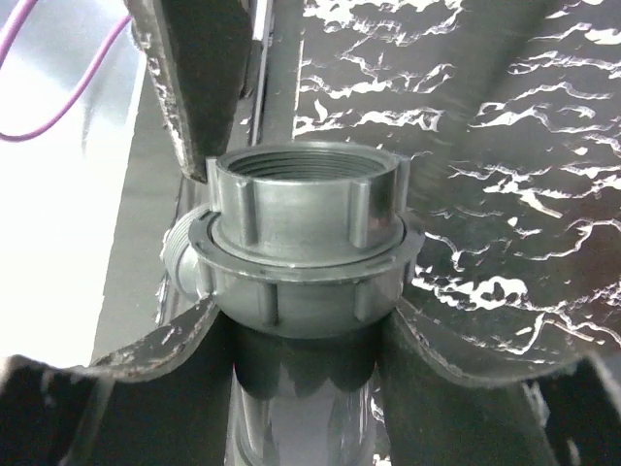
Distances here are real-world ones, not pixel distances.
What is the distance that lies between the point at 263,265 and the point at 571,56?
1.324 ft

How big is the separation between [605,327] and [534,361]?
2.47 inches

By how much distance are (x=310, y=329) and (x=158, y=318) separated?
0.273m

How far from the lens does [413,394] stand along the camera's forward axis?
9.1 cm

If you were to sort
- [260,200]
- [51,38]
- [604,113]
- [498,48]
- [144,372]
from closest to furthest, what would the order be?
[144,372], [260,200], [604,113], [498,48], [51,38]

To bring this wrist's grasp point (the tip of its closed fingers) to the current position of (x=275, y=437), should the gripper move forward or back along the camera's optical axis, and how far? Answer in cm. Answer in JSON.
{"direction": "back", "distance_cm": 2.5}

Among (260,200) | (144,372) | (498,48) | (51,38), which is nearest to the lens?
(144,372)

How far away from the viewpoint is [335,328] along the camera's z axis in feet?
0.320

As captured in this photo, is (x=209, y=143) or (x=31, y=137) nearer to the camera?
(x=209, y=143)

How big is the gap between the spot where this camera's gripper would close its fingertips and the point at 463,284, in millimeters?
207

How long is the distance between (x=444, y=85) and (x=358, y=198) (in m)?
0.323

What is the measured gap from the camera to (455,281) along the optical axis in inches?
12.40

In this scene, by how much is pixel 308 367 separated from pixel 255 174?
0.061 m

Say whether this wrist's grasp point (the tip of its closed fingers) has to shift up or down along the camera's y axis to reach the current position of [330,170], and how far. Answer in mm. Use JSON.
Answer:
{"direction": "up", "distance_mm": 42}

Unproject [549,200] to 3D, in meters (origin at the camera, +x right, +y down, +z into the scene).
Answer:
(0.202, -0.031, 0.323)

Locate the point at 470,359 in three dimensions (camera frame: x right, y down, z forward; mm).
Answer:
(30, 24, 73)

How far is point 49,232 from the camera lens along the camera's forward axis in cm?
36.5

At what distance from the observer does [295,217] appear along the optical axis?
0.089 m

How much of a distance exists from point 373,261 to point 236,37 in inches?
3.19

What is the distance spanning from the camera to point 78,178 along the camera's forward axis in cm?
37.6

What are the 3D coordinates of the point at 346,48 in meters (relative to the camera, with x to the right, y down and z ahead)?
(0.033, -0.190, 0.381)

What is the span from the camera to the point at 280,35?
15.59 inches

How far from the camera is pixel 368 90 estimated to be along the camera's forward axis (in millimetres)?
366

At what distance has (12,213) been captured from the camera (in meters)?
0.374

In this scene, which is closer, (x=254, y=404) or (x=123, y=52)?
(x=254, y=404)

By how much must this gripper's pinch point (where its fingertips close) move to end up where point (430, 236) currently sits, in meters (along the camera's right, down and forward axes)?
(0.101, -0.020, 0.177)

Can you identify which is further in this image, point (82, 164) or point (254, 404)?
point (82, 164)
